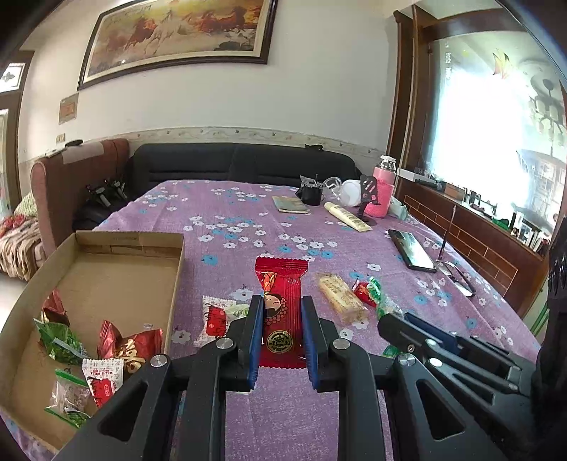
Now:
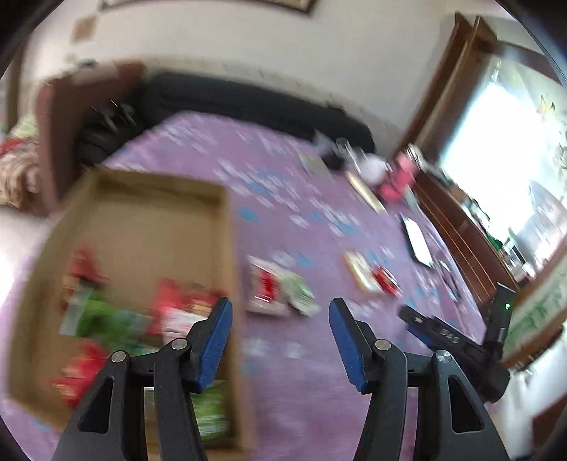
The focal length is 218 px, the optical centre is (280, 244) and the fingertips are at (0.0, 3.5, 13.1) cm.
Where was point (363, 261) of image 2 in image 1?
[339, 280]
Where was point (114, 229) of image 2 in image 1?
[86, 282]
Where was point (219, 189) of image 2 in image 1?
[175, 238]
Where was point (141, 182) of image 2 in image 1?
[109, 241]
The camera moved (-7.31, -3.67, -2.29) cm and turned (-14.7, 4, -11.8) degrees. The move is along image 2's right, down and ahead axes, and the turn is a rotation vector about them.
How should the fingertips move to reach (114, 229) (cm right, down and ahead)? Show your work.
In image 1: (86, 282)
Lens distortion: too large to triangulate
Estimated depth ≈ 20.4 cm
Right of the camera ≈ -19.7 cm
Down from the camera ≈ -1.8 cm
From the fingertips = (right, down, depth) − fingertips = (-19.7, -1.8, 20.4) − (0.0, 3.5, 13.1) = (-19.7, -5.3, 7.3) cm
Between the fingers? no
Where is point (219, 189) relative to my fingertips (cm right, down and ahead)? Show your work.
In image 1: (175, 238)
Lens distortion: too large to triangulate
Estimated depth ≈ 28.4 cm
Right of the camera ≈ -8.3 cm
Down from the camera ≈ -7.6 cm
From the fingertips = (right, down, depth) − fingertips = (-8.3, -7.6, 28.4) − (0.0, 3.5, 13.1) = (-8.3, -11.1, 15.3) cm
Between the fingers? no
